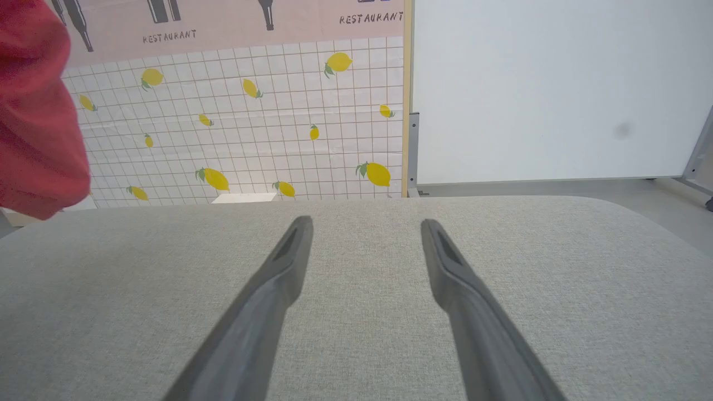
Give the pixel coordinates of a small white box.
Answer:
(242,197)

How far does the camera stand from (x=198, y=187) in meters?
1.029

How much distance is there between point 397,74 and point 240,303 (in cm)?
84.2

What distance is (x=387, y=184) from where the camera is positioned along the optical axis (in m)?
0.957

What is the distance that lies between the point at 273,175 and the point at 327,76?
38.7cm

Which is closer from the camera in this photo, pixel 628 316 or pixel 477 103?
pixel 628 316

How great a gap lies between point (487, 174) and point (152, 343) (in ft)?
3.703

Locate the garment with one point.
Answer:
[33, 122]

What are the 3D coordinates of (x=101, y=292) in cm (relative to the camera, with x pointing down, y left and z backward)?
(9.9, 27.3, -28.5)

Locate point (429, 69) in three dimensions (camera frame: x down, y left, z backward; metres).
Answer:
(-0.443, -0.249, -0.929)

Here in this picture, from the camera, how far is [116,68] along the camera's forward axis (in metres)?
0.838

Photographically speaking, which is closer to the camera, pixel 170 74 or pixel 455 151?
pixel 170 74

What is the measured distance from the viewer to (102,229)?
413 millimetres

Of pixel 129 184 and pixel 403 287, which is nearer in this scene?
pixel 403 287

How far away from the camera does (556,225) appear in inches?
13.74

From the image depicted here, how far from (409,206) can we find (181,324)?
0.313m

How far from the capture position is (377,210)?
0.410 m

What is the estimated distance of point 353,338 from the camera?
8.66 inches

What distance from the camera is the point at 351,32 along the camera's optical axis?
760 mm
